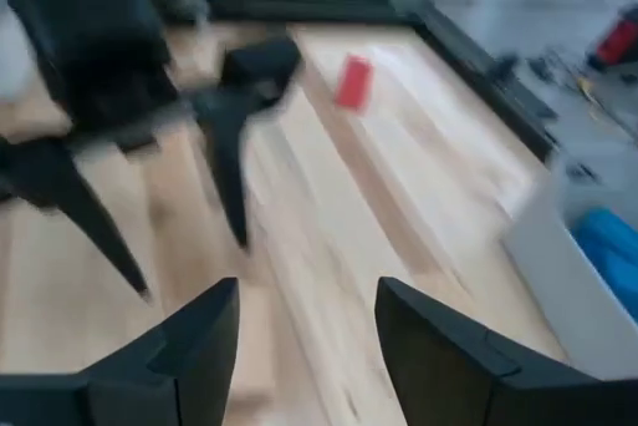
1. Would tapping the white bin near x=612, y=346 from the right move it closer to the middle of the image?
Yes.
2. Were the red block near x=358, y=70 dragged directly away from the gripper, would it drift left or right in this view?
Right.
